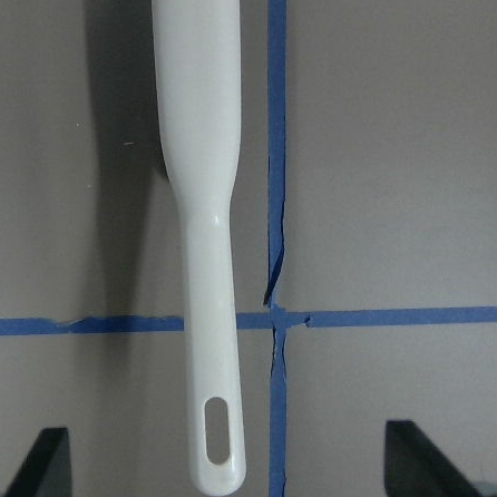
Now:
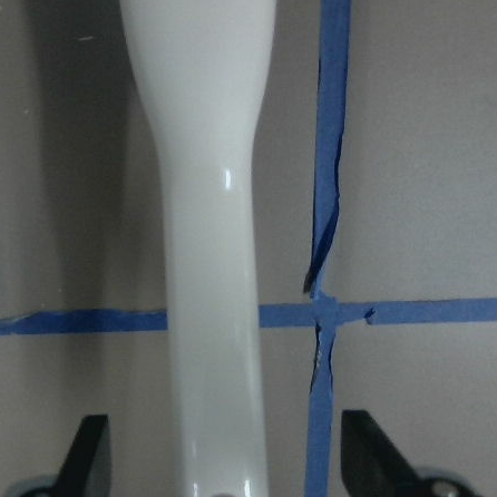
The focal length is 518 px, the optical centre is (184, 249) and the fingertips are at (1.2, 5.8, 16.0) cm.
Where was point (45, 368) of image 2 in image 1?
[89, 357]
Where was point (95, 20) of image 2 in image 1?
[134, 133]
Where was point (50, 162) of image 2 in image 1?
[102, 217]
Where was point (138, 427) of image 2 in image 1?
[152, 403]
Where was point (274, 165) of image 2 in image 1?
[243, 220]
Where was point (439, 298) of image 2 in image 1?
[352, 309]
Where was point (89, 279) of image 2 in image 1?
[123, 294]
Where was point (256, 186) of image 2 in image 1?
[232, 232]
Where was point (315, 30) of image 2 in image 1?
[265, 141]
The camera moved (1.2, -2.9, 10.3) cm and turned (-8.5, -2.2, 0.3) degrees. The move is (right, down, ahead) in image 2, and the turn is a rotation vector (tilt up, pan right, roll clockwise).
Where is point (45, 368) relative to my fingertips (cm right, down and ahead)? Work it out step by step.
In image 1: (89, 357)
Lens distortion: small
Without the rotation = (89, 357) rotated by (8.5, 2.2, -0.3) degrees = (111, 279)
Disparity in y = 279 - 368 = -89 px
Pixels from centre = 279 - 249 = 30 px
Depth = (focal length · move down - pixels from centre · move ahead) / disparity = (518 · (-2.9) - 30 · 10.3) / (-89) = (-1502.2 - 309) / (-89) = -1811.2 / (-89) = 20.4 cm
Right of the camera = (x - centre x) · depth / focal length = (45 - 184) · 20.4 / 518 = -5.5 cm
Down from the camera = (y - centre y) · depth / focal length = (368 - 249) · 20.4 / 518 = 4.7 cm
Offset = (right, down, depth) - fingertips = (-5.5, 4.7, 20.4) - (1.2, 5.8, 16.0) = (-6.7, -1.1, 4.4) cm
Would the fingertips close on that exact spot? no
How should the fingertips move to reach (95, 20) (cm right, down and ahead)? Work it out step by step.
In image 1: (134, 133)
Lens distortion: small
Without the rotation = (134, 133) rotated by (8.5, 2.2, -0.3) degrees = (151, 50)
Disparity in x = 151 - 95 = 56 px
Pixels from centre = 151 - 184 = -33 px
Depth = (focal length · move right - pixels from centre · move ahead) / disparity = (518 · 1.2 - (-33) · 10.3) / 56 = (621.6 - (-339.9)) / 56 = 961.5 / 56 = 17.2 cm
Right of the camera = (x - centre x) · depth / focal length = (95 - 184) · 17.2 / 518 = -3.0 cm
Down from the camera = (y - centre y) · depth / focal length = (20 - 249) · 17.2 / 518 = -7.6 cm
Offset = (right, down, depth) - fingertips = (-3.0, -7.6, 17.2) - (1.2, 5.8, 16.0) = (-4.2, -13.4, 1.2) cm
Would the fingertips close on that exact spot? no
